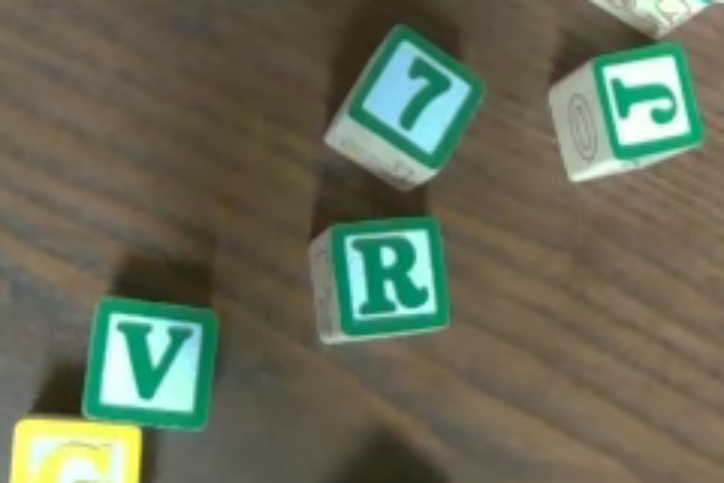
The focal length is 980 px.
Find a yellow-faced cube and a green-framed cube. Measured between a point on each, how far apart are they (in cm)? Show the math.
Yellow-faced cube: pixel (73, 454), depth ~ 23.8 cm
Green-framed cube: pixel (155, 339), depth ~ 24.3 cm
Offset across the image ~ 3.4 cm
Depth offset = 24.3 - 23.8 = 0.5 cm
Distance = sqrt(offset across the image**2 + depth offset**2) = sqrt(3.4**2 + 0.5**2) = 3.4 cm
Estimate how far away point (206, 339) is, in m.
0.25
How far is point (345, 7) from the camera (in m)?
0.29
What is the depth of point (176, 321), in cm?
24.4
